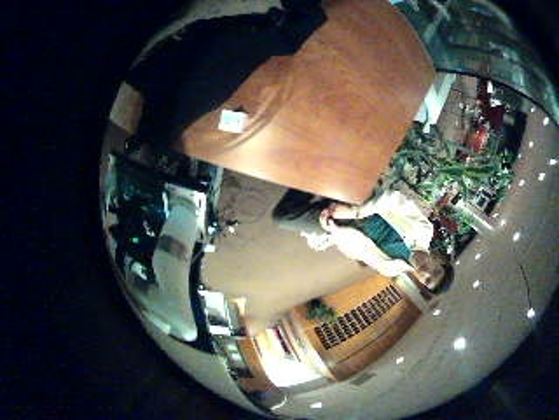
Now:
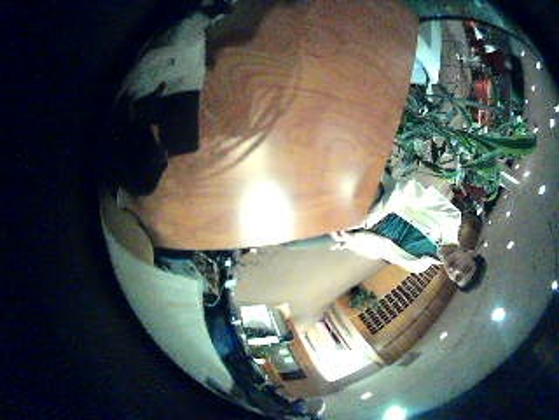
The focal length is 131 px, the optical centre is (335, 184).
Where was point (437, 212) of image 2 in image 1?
[414, 221]
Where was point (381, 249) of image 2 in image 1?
[361, 249]
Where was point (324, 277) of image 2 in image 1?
[288, 280]
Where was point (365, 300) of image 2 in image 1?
[323, 314]
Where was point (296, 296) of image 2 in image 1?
[256, 293]
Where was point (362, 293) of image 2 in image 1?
[321, 307]
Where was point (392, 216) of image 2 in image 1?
[376, 216]
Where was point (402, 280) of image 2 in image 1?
[363, 303]
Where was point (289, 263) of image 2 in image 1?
[260, 254]
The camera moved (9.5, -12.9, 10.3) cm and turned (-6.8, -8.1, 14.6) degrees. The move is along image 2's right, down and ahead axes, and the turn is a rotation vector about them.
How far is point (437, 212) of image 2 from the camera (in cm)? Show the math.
In image 1: (414, 221)
Lens distortion: too large to triangulate
Depth by eye ≈ 51.7 cm
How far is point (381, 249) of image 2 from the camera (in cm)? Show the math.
In image 1: (361, 249)
Lens distortion: too large to triangulate
Depth by eye ≈ 64.6 cm
